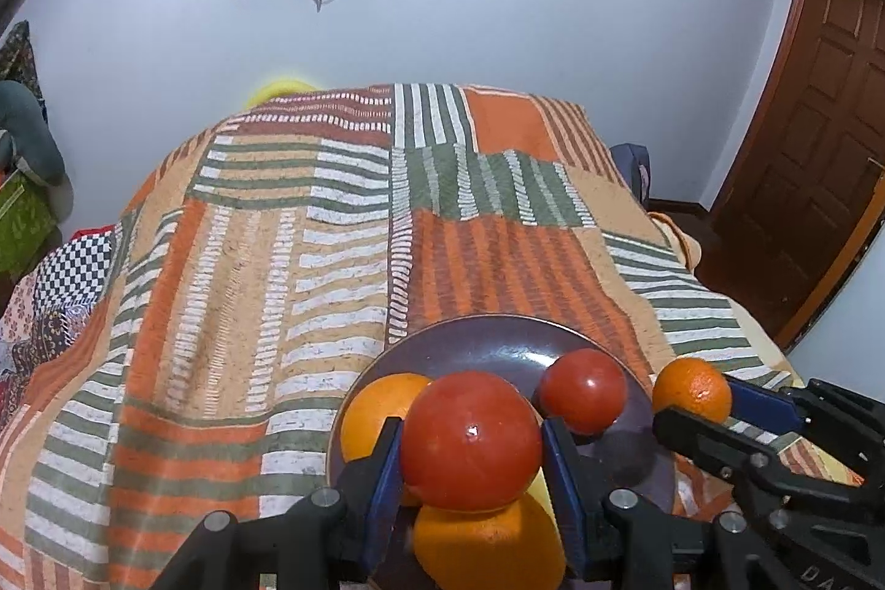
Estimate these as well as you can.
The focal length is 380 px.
the red tomato near (470, 439) is the destination; in depth from the camera, the dark purple plate near (507, 345) goes closer
The dark purple plate near (507, 345) is the target; the vertical direction the red tomato near (470, 439) needs to travel in the image is up.
